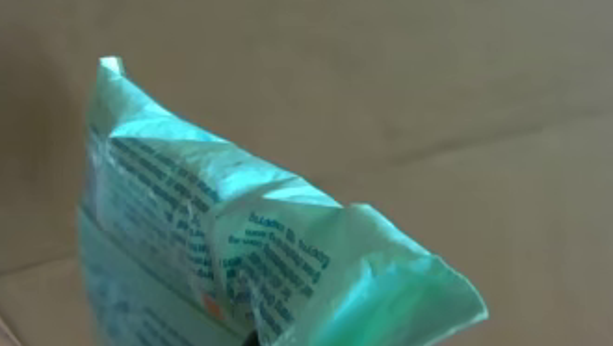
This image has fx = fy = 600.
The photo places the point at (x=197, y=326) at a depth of 109mm.
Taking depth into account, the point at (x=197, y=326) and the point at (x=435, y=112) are 153mm apart.
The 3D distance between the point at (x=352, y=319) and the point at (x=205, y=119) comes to 187mm.
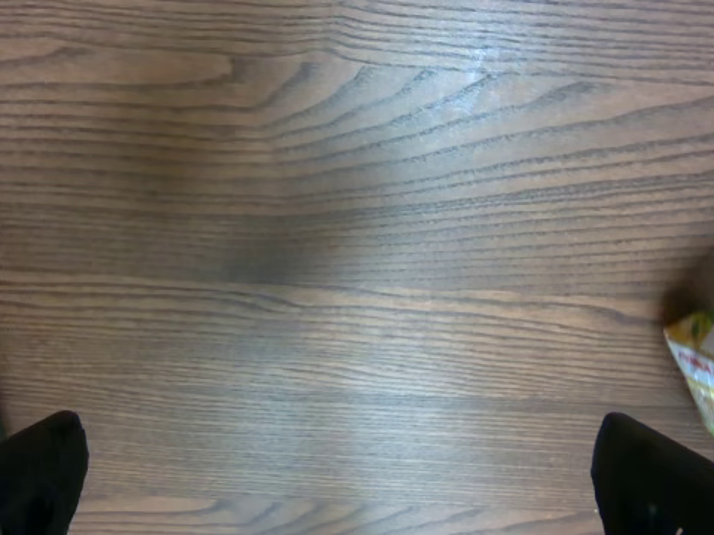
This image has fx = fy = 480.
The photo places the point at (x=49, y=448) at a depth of 82mm.
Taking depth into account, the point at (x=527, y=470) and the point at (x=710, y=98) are 251mm apart.
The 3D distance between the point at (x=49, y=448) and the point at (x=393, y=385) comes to 245mm.
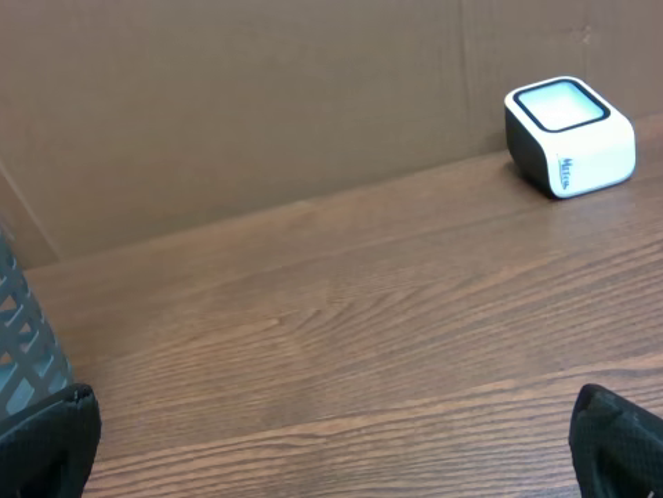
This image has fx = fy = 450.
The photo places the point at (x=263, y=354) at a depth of 372mm.
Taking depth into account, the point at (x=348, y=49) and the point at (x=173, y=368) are 398mm apart.
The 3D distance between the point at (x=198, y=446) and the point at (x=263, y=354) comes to 87mm.
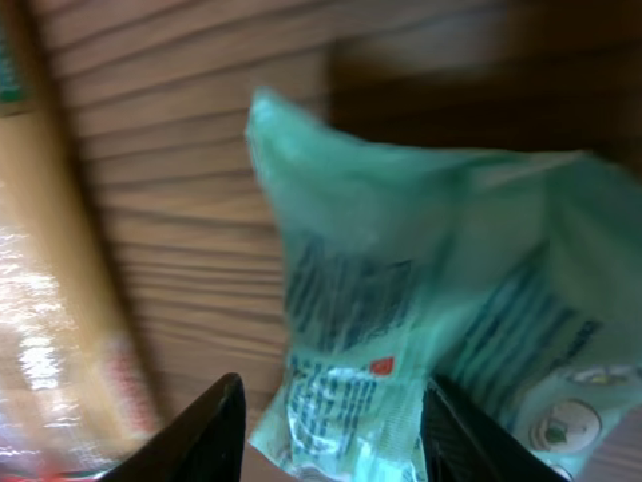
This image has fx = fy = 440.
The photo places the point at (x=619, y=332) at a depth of 79mm.
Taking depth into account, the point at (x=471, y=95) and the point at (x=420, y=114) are 10mm apart.
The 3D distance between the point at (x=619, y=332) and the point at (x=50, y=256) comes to 133mm.
